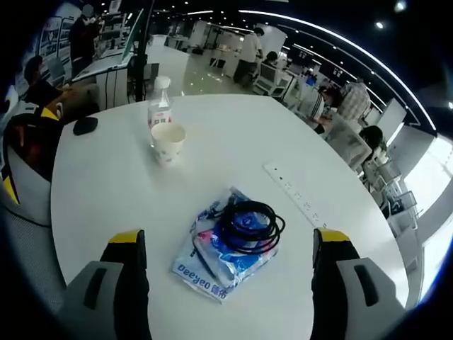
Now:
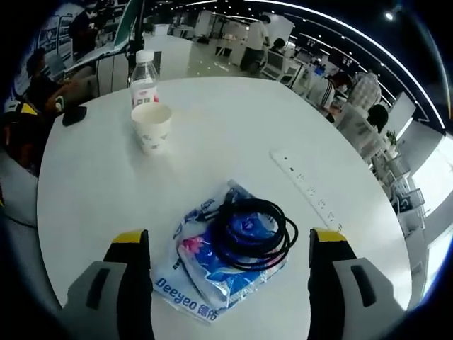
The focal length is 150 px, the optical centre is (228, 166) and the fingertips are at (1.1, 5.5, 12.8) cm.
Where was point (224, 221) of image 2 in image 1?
[228, 218]
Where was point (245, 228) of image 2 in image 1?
[244, 223]
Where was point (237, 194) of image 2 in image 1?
[237, 198]
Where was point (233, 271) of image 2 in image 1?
[238, 254]
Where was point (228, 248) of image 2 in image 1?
[233, 237]
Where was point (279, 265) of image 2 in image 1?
[273, 251]
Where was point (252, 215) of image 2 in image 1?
[249, 214]
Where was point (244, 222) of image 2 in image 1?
[244, 219]
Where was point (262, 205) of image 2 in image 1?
[257, 206]
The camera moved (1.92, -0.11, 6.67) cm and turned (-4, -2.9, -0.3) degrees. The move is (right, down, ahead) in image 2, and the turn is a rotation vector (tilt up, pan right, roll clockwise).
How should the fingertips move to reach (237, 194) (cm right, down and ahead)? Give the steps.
Same point in image 1: (237, 198)
Lens distortion: small
With the camera's turn undone = (237, 198) rotated by (4, 2.9, 0.3) degrees = (244, 187)
Parallax in x = 244 - 237 = 7 px, too small to triangulate
Depth by eye ≈ 22.9 cm
Right of the camera = (x - centre x) × depth / focal length = (237 - 228) × 22.9 / 150 = 1.4 cm
Down from the camera = (y - centre y) × depth / focal length = (194 - 166) × 22.9 / 150 = 4.3 cm
From the fingertips = (right, down, depth) - fingertips = (1.4, 4.3, 22.9) - (1.1, 5.5, 12.8) = (0.3, -1.2, 10.1) cm
Between the fingers? no
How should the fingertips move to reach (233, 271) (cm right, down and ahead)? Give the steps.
Same point in image 1: (238, 254)
Lens distortion: too large to triangulate
Depth by eye ≈ 14.5 cm
Right of the camera ≈ 0.6 cm
Down from the camera ≈ 12.4 cm
From the fingertips = (right, down, depth) - fingertips = (0.6, 12.4, 14.5) - (1.1, 5.5, 12.8) = (-0.5, 6.9, 1.7) cm
Between the fingers? no
